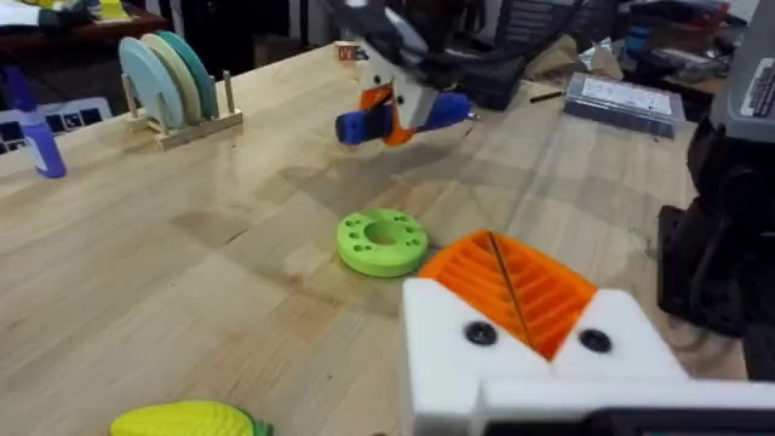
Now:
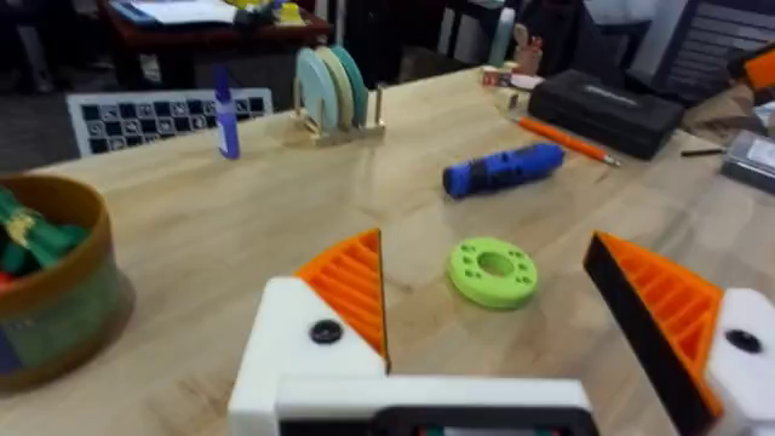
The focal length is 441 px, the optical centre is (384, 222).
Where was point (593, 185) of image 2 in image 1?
[462, 140]
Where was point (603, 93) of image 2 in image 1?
[455, 54]
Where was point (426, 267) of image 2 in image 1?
[313, 251]
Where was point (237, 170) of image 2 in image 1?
[66, 189]
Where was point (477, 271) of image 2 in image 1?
[366, 244]
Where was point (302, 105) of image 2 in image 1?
[138, 105]
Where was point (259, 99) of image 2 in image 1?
[94, 111]
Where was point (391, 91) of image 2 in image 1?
[242, 77]
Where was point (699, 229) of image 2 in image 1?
[557, 164]
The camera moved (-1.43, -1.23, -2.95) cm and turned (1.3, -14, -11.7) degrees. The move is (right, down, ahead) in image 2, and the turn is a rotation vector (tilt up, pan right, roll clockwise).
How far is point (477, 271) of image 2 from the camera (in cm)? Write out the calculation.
Same point in image 1: (366, 244)
Lens distortion: small
Without the rotation = (366, 244) rotated by (-1.3, 14, 11.7) degrees = (469, 262)
Disparity in y = 262 − 271 = -9 px, too small to triangulate
Depth ≈ 43.7 cm
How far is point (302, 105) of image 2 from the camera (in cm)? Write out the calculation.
Same point in image 1: (138, 105)
Lens distortion: small
Without the rotation = (138, 105) rotated by (-1.3, 14, 11.7) degrees = (289, 93)
Disparity in x = 289 − 302 = -13 px
Pixels from centre = 289 − 384 = -95 px
Depth = (focal length × move right − pixels from centre × move ahead) / disparity = (441 × (-1.43) − (-95) × (-2.95)) / (-13) = (-630.63 − 280.25) / (-13) = -910.88 / (-13) = 70.1 cm
